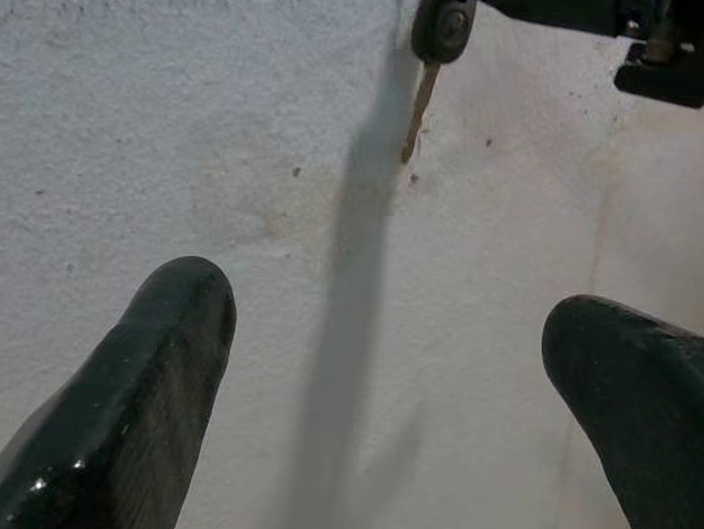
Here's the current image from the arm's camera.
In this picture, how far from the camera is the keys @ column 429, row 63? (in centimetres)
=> 24.5 centimetres.
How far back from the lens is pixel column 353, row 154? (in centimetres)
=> 24.1 centimetres.
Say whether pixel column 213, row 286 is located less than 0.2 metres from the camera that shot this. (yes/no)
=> Yes.
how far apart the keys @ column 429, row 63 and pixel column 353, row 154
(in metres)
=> 0.055 metres.
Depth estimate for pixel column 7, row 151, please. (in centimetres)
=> 16.4 centimetres.
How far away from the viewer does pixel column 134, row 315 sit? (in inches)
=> 3.0 inches.
